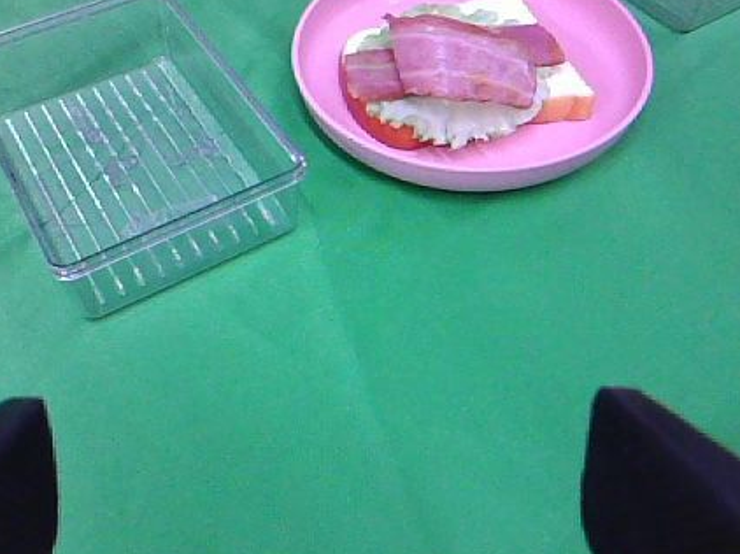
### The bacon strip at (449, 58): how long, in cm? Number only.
8.0

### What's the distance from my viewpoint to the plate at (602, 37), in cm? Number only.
53.8

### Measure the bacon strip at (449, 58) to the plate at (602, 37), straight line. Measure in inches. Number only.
5.0

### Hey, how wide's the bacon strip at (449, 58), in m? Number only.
0.045

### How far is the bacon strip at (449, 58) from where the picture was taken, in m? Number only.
0.470

